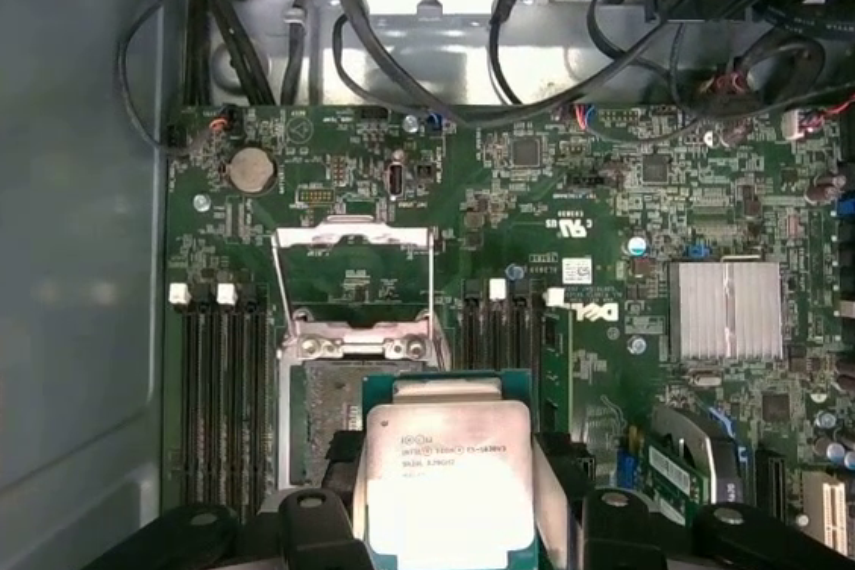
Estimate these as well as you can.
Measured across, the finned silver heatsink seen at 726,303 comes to 4.6 cm.
